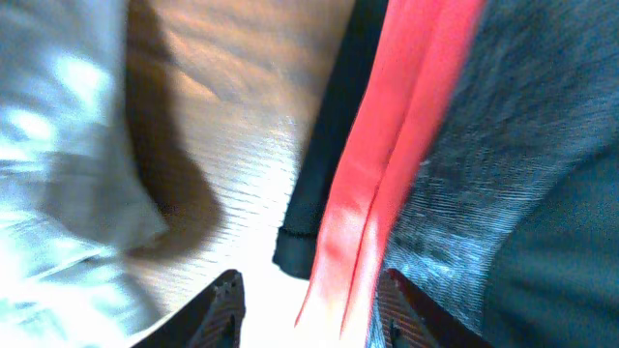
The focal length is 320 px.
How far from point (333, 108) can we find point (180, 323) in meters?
0.097

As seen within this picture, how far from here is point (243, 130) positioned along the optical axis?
5.51 inches

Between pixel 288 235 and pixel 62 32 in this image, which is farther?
pixel 288 235

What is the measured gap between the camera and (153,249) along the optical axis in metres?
0.160

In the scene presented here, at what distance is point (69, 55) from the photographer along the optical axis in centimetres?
10.1

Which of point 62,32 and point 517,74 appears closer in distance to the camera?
point 62,32

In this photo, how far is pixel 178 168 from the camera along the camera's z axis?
0.486 ft

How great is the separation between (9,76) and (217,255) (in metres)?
0.103

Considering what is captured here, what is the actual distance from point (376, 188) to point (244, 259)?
76 millimetres

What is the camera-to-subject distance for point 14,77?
9.5 centimetres

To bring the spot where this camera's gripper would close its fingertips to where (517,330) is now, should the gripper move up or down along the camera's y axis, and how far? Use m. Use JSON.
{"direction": "down", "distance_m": 0.037}

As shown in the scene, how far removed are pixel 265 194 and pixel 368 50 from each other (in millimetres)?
76

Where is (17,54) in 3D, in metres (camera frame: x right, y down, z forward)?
(-0.090, -0.036, 0.095)

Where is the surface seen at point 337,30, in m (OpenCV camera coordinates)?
(0.010, -0.058, 0.125)

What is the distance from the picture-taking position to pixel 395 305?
0.079m

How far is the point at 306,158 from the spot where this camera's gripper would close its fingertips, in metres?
0.060

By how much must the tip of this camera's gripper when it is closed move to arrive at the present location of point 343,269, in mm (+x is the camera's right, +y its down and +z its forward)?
(14, 5, 33)

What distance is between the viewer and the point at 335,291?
131 mm

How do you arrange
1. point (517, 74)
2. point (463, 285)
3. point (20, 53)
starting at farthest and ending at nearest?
point (463, 285) > point (517, 74) > point (20, 53)

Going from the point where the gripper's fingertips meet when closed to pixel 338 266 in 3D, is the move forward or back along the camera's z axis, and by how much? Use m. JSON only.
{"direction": "forward", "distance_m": 0.033}

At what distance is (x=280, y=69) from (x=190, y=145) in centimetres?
5.5

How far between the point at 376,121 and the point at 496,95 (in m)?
0.051

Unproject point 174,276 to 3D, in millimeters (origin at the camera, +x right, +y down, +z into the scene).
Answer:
(-72, 53, 163)

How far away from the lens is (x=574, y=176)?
13.0cm

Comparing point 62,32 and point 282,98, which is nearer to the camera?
point 62,32

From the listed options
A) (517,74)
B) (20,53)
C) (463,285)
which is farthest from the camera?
(463,285)

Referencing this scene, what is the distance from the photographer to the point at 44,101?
3.92 inches
